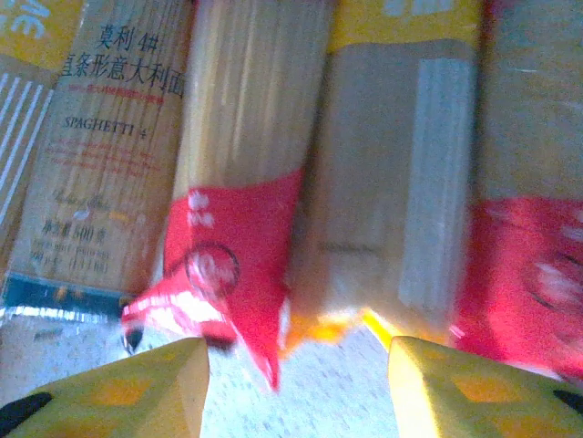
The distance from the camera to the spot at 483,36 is 7 inches.
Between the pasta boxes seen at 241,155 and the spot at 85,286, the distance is 4 inches.
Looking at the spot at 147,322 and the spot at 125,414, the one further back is the spot at 147,322.
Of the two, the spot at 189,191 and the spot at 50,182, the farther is the spot at 50,182.
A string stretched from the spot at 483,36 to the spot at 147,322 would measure 8 inches.
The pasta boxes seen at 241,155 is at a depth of 6 inches.
